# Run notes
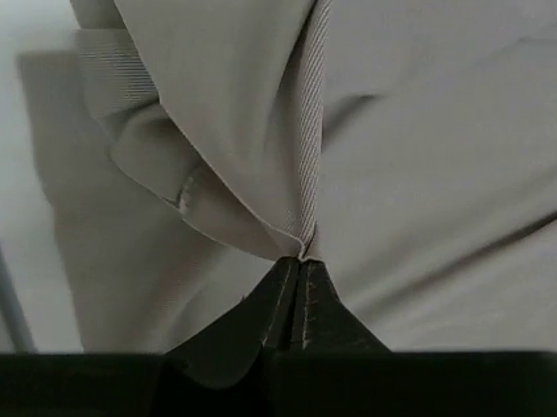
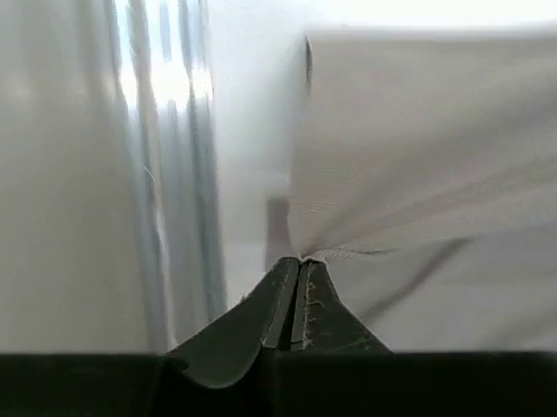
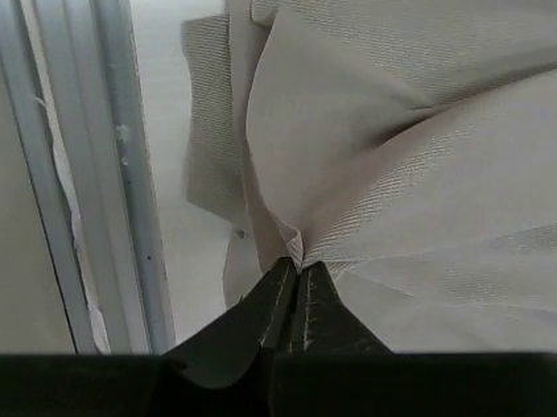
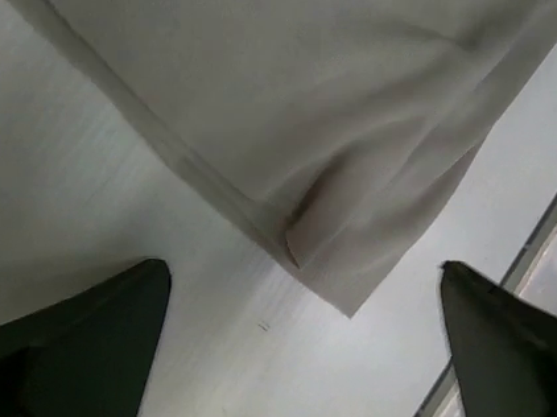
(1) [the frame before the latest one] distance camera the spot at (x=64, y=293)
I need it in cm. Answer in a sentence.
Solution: From the lens, the spot at (x=64, y=293) is about 27.3 centimeters away.
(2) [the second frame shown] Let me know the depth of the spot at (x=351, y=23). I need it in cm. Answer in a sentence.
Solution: From where the picture was taken, the spot at (x=351, y=23) is about 25.9 centimeters away.
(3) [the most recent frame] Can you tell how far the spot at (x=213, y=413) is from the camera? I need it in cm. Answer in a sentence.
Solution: The camera is separated from the spot at (x=213, y=413) by 20.1 centimeters.
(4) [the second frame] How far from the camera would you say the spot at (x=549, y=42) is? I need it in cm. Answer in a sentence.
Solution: From where the picture was taken, the spot at (x=549, y=42) is about 24.9 centimeters away.
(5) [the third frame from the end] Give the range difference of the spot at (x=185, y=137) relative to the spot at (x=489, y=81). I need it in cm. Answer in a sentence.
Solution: The difference in camera distance, the spot at (x=185, y=137) minus the spot at (x=489, y=81), is 3.8 centimeters.
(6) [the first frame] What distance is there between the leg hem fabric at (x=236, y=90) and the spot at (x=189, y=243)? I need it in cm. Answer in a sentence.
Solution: Measured in 3D, the distance from the leg hem fabric at (x=236, y=90) to the spot at (x=189, y=243) is 7.3 centimeters.
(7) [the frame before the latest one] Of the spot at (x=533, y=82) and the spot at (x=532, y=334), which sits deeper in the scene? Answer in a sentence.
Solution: Measured from the camera, the farther of the spot at (x=533, y=82) and the spot at (x=532, y=334) is the spot at (x=532, y=334).
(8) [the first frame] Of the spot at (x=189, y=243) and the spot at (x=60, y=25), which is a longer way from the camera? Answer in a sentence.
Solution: Comparing the spot at (x=189, y=243) with the spot at (x=60, y=25), the object at greater depth is the spot at (x=189, y=243).
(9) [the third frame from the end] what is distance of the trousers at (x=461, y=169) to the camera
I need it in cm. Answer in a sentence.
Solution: From where the picture was taken, the trousers at (x=461, y=169) are about 26.2 centimeters away.
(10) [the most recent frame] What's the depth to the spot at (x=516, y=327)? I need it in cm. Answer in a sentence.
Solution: The range from the camera to the spot at (x=516, y=327) is 9.0 centimeters.
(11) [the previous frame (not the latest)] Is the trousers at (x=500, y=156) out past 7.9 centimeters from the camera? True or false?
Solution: True.
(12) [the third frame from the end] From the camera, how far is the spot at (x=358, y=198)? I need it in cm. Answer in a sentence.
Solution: The spot at (x=358, y=198) appears at a camera distance of 27.0 centimeters.
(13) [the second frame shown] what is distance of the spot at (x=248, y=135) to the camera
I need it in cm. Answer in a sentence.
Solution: The spot at (x=248, y=135) is at a depth of 28.0 centimeters.
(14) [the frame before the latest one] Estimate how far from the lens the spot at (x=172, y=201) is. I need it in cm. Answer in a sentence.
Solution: From the look of it, the spot at (x=172, y=201) is 21.9 centimeters from the camera.
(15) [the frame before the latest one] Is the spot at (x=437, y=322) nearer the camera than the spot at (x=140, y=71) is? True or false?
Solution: False.
